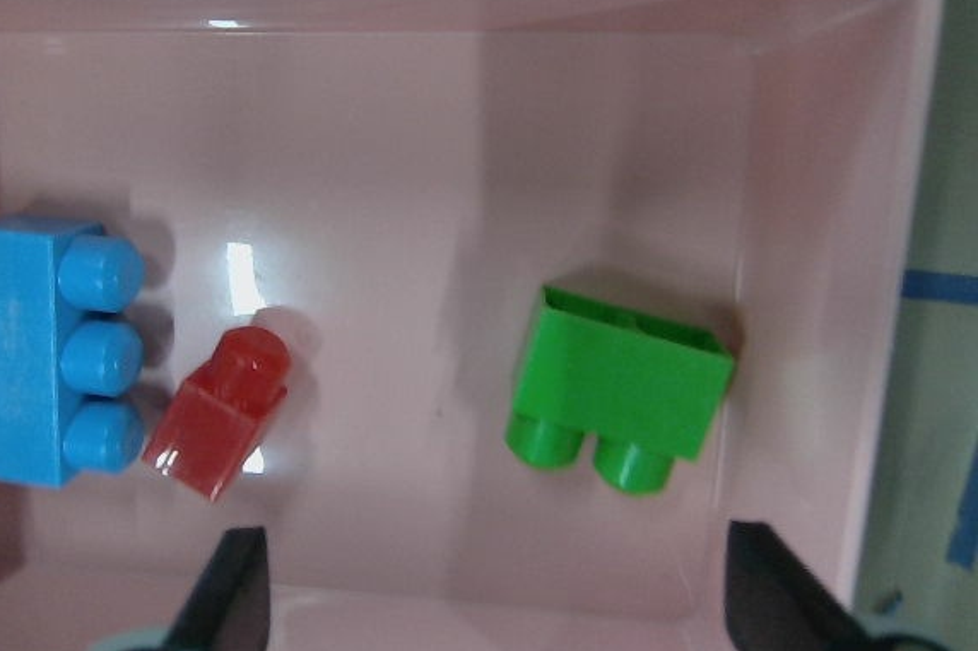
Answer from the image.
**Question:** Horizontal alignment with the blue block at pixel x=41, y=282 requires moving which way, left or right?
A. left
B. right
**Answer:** A

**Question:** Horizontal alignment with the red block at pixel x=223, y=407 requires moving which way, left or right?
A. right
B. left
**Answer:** B

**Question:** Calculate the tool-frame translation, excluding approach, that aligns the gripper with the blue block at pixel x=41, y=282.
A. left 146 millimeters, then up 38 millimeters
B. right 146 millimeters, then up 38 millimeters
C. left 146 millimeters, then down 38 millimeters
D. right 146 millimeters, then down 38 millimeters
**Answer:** A

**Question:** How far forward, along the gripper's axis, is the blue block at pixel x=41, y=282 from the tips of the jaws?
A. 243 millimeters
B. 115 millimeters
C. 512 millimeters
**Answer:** B

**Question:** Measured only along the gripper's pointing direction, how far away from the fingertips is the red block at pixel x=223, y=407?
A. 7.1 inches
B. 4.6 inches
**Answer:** B

